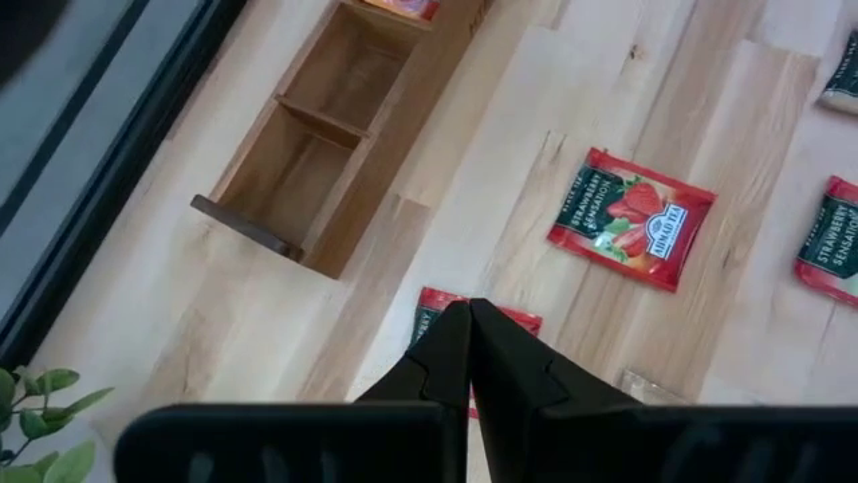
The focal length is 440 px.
- Would you mind estimating how wide the red sachet at column 633, row 213 is?
- 7.3 cm
- Which is nearer in depth, the wooden tray or the red sachet at column 633, row 213?
- The red sachet
- How far is the wooden tray at column 326, row 146 located from the red sachet at column 633, row 213?
- 20.3 cm
